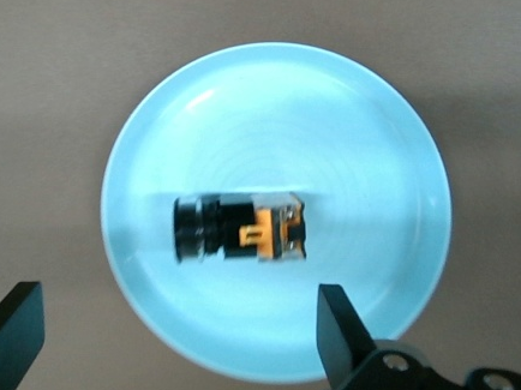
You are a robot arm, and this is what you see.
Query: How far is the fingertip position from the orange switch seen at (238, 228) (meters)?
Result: 0.070m
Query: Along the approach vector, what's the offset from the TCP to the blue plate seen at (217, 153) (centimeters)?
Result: 10.3cm
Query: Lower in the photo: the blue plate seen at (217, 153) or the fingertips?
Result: the fingertips
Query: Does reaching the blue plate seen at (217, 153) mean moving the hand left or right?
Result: right
